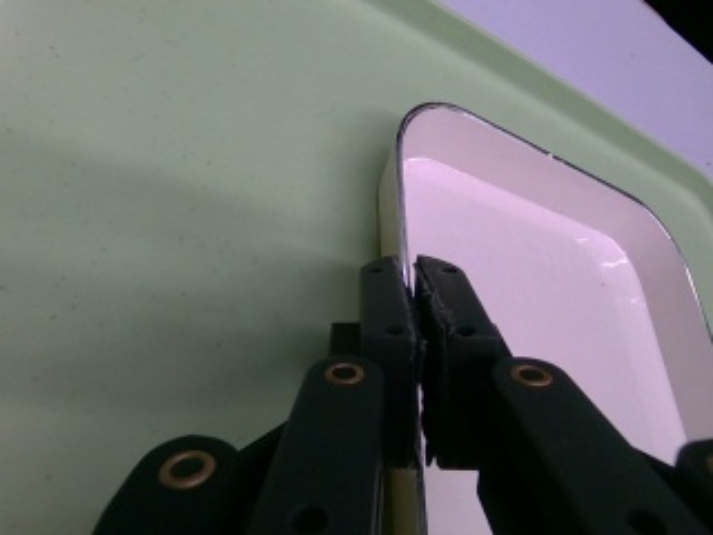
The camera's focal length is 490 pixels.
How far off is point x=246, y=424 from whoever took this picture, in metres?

The estimated depth of point x=246, y=424 from the camera is 0.100 metres.

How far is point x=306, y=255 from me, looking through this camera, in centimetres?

The z-distance from the camera to point x=306, y=255 is 12.5 centimetres.

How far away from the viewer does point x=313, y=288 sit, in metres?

The distance between the lens and point x=313, y=288 is 0.122 metres.

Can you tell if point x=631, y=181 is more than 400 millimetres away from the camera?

nope

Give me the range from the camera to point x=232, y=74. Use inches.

From the viewpoint of this photo, point x=232, y=74 is 5.3 inches away.

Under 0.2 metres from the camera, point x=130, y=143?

yep

